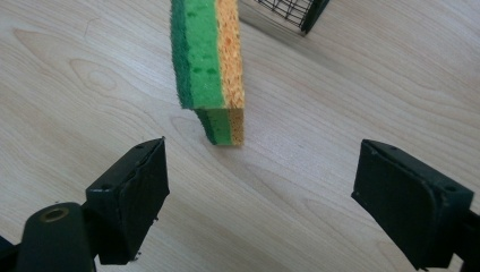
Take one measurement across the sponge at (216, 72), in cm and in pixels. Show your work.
Physical size: about 2.6 cm
Endpoints: (176, 74), (243, 71)
Apparent size = sqrt((243 - 176)^2 + (74 - 71)^2) = 67 px
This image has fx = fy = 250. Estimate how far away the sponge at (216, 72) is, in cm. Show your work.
Distance from the camera = focal length * physical size / apparent size = 250 * 2.6 / 67 = 9.7 cm
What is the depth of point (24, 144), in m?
0.188
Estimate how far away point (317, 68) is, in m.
0.198
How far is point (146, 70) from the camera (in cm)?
19.8
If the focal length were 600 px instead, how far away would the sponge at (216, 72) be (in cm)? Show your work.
Distance from the camera = focal length * physical size / apparent size = 600 * 2.6 / 67 = 23.3 cm
